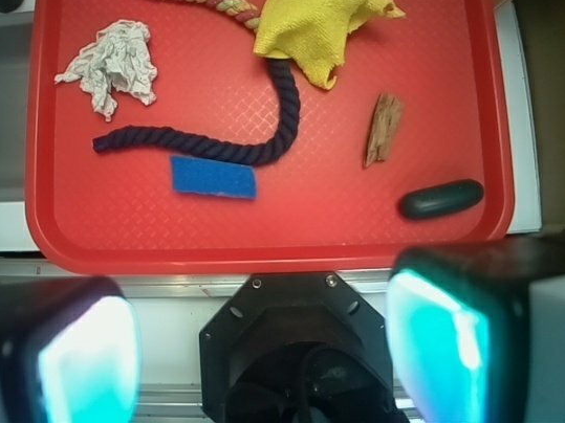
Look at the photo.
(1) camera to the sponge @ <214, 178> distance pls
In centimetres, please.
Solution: 28.7 cm
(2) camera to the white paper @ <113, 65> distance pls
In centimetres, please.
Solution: 28.1 cm
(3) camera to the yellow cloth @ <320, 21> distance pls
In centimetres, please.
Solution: 26.4 cm
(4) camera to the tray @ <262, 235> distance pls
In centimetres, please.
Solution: 29.7 cm
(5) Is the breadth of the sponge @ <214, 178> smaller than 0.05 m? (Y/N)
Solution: Y
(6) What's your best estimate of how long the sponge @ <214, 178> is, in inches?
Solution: 2.7 in
